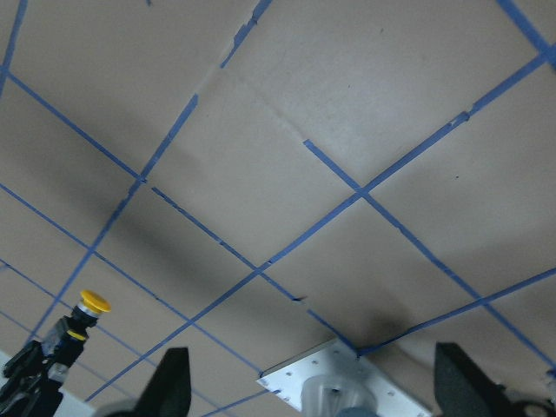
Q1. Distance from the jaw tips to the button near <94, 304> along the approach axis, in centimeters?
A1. Around 34 cm.

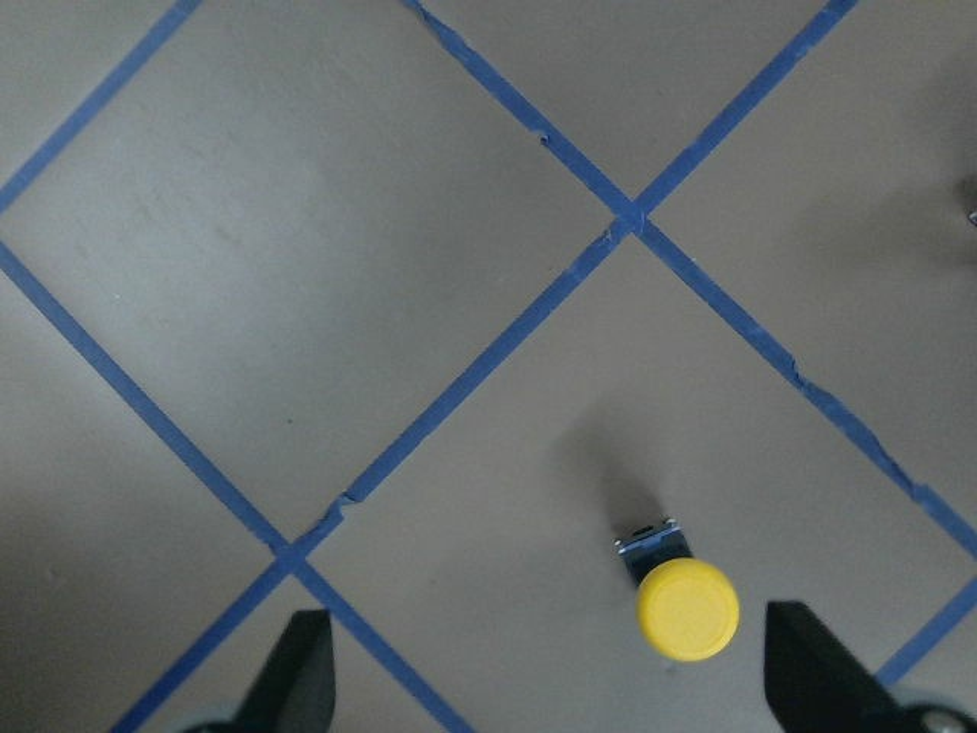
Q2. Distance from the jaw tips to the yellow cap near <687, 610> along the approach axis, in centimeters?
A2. Around 10 cm.

